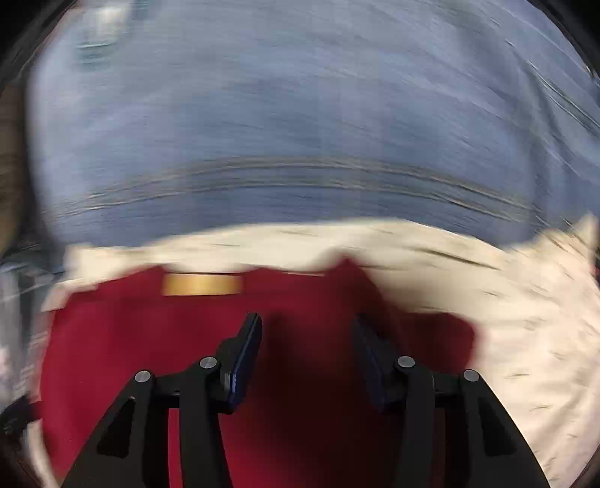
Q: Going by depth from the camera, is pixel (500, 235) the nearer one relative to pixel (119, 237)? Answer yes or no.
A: yes
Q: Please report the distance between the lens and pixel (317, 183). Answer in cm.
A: about 15.6 centimeters
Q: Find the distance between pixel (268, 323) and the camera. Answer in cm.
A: about 13.4 centimeters
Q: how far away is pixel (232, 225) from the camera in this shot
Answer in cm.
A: about 18.0 centimeters
